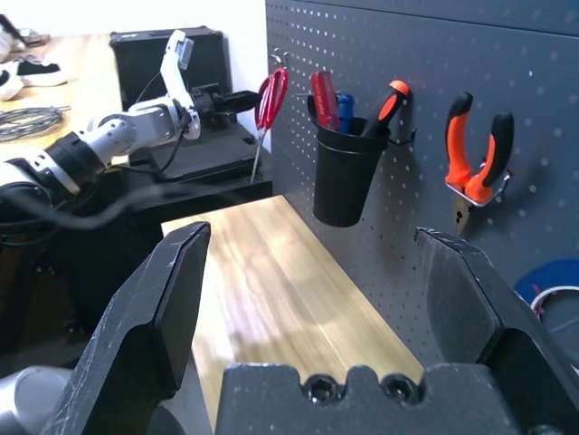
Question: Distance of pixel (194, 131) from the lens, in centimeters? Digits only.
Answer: 47.9

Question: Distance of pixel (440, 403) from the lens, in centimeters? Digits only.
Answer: 5.6

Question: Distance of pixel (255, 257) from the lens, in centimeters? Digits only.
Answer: 68.9

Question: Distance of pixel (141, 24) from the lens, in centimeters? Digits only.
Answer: 206.9

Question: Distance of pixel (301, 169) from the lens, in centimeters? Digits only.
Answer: 73.0

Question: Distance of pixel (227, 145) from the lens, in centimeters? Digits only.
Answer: 126.2

